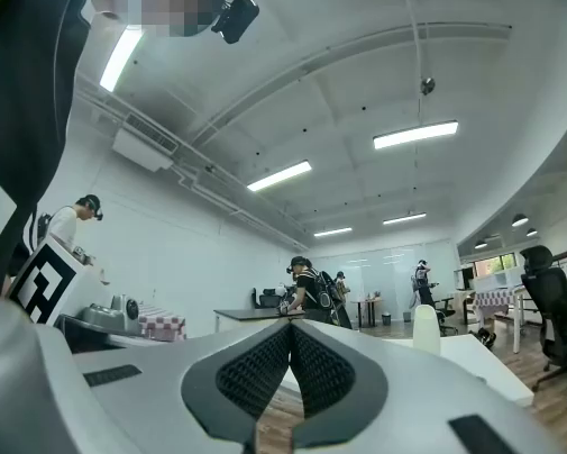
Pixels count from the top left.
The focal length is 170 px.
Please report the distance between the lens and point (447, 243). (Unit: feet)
13.3
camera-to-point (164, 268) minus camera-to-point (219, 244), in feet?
-3.7
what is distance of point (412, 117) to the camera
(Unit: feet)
7.5
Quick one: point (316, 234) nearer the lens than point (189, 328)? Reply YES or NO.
NO.
